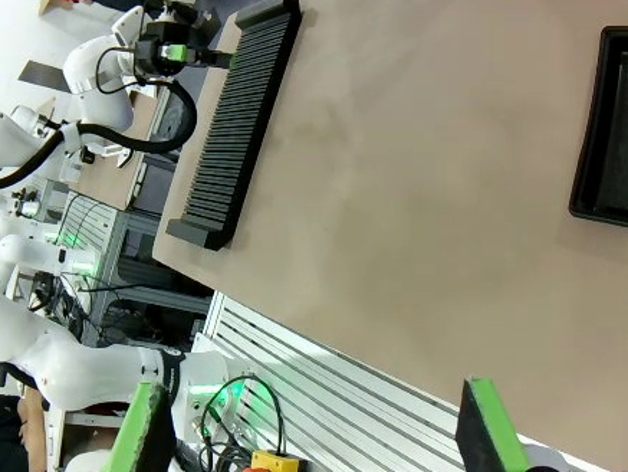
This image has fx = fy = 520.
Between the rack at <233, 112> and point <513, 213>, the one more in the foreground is point <513, 213>.
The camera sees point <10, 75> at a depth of 400.0 centimetres.
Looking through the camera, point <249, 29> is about 98.5 centimetres away.
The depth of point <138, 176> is 186.7 centimetres.
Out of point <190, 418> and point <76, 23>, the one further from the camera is point <76, 23>.
